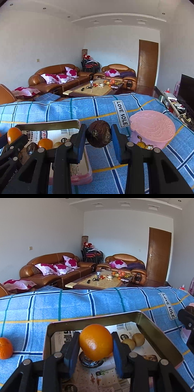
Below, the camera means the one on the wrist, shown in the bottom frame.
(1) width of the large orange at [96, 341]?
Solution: Somewhere near 3.2 cm.
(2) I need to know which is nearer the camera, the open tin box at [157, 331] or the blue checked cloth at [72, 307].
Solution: It's the open tin box.
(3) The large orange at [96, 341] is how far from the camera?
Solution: Its depth is about 9.4 cm.
